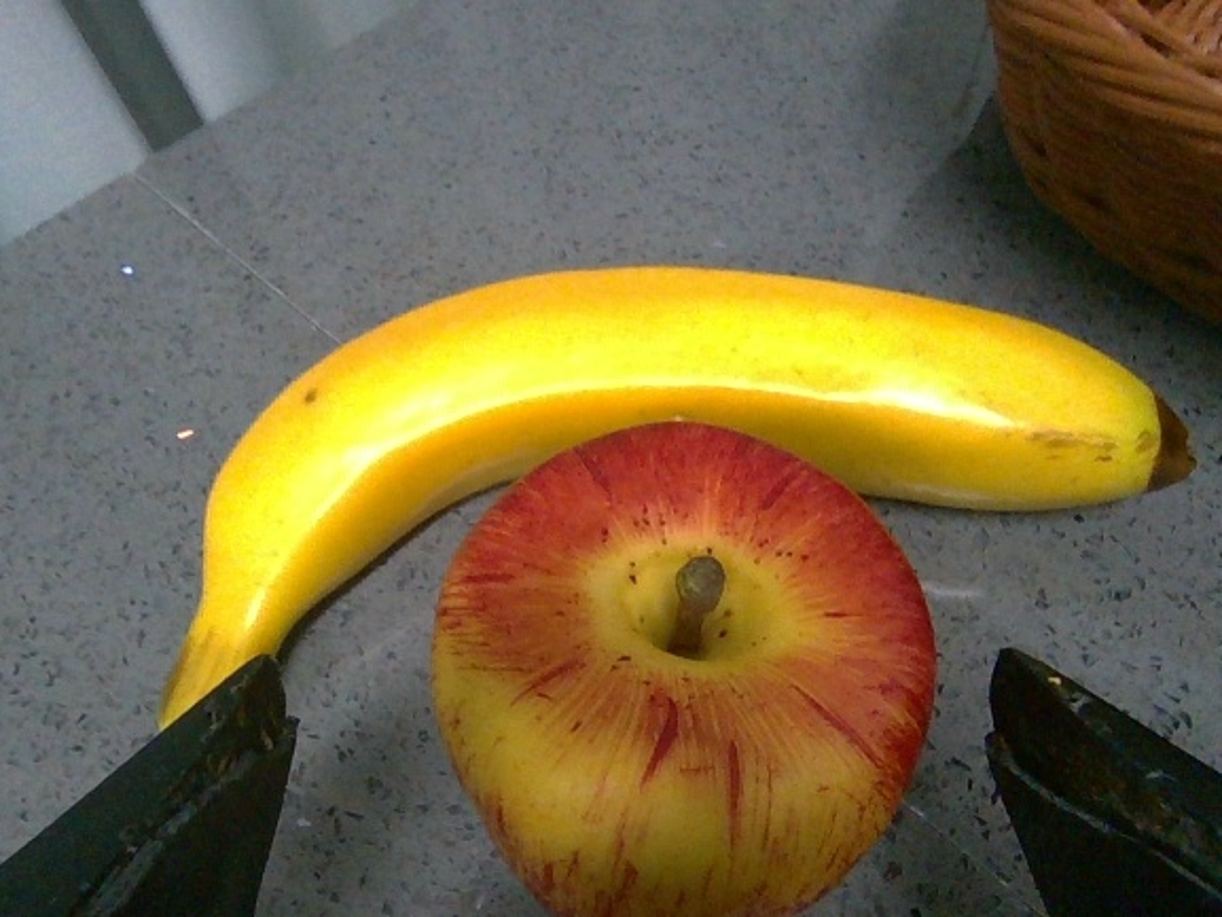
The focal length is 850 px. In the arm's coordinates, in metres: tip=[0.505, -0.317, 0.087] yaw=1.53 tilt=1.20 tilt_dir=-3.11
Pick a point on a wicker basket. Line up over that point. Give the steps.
Wicker basket: at (1110, 81)
Where the gripper would land: (618, 665)
Gap right in the image ≈ 0.094 m
Gap up in the image ≈ 0.105 m
Image right, in the arm's axes = (cos(yaw), sin(yaw)) = (cos(1.53), sin(1.53)) = (0.041, 0.999)
Image up, in the arm's axes = (-sin(yaw), cos(yaw)) = (-0.999, 0.041)
Move = gap right × image right + gap up × image up = 0.094 × (0.041, 0.999) + 0.105 × (-0.999, 0.041) = (-0.101, 0.098) m
Goal = tip + move = (0.505, -0.317) + (-0.101, 0.098) = (0.404, -0.219) m
Length of the move = √((-0.101)² + 0.098²) = 0.141 m
Already lined up (within 0.02 m)? 0.141 ≥ 0.02, so no
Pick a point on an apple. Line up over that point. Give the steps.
Apple: at (683, 649)
Where the gripper would land: (618, 665)
Gap right in the image ≈ 0.008 m
Gap up in the image ≈ 0.006 m
Image right, in the arm's axes = (cos(yaw), sin(yaw)) = (cos(1.53), sin(1.53)) = (0.041, 0.999)
Image up, in the arm's axes = (-sin(yaw), cos(yaw)) = (-0.999, 0.041)
Move = gap right × image right + gap up × image up = 0.008 × (0.041, 0.999) + 0.006 × (-0.999, 0.041) = (-0.006, 0.008) m
Goal = tip + move = (0.505, -0.317) + (-0.006, 0.008) = (0.499, -0.309) m
Length of the move = √((-0.006)² + 0.008²) = 0.010 m
Already lined up (within 0.02 m)? 0.010 < 0.02, so yes
